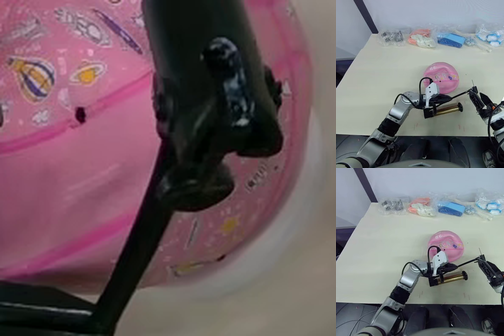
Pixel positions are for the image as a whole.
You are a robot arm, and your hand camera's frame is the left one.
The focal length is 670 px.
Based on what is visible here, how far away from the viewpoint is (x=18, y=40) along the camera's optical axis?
0.27m

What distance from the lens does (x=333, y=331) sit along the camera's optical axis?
0.775ft

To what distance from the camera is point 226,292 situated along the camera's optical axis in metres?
0.28

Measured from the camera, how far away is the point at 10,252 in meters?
0.26

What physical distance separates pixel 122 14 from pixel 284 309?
0.12 meters

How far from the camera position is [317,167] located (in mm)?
282

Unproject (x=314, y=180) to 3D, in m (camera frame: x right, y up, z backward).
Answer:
(0.060, -0.005, -0.279)

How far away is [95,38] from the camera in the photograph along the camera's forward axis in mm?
245

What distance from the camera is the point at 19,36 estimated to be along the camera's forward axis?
269 millimetres

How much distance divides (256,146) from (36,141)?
18.5cm

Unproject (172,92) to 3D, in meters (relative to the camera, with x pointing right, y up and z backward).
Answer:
(0.001, 0.012, -0.102)

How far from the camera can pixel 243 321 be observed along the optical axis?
0.864 ft

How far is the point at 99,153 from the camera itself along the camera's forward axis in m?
0.25

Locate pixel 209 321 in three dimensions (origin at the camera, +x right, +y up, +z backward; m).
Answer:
(0.016, -0.060, -0.275)
